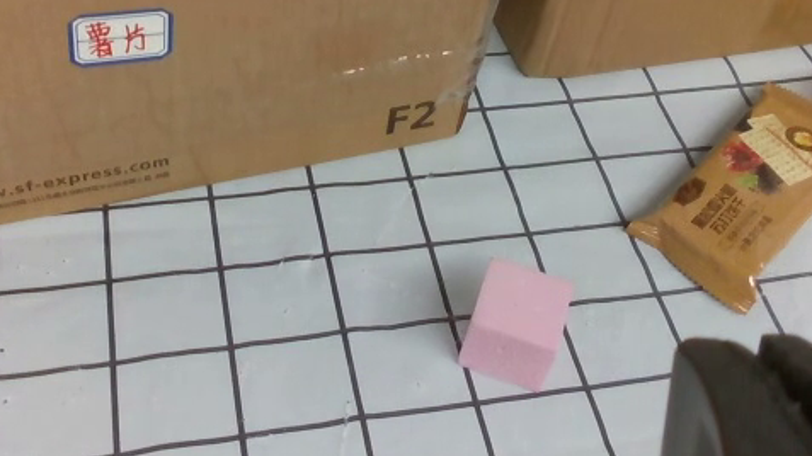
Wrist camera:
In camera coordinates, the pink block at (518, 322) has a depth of 401 millimetres.
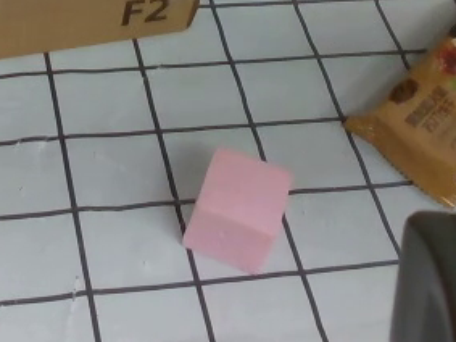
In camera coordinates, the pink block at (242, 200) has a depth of 405 millimetres.
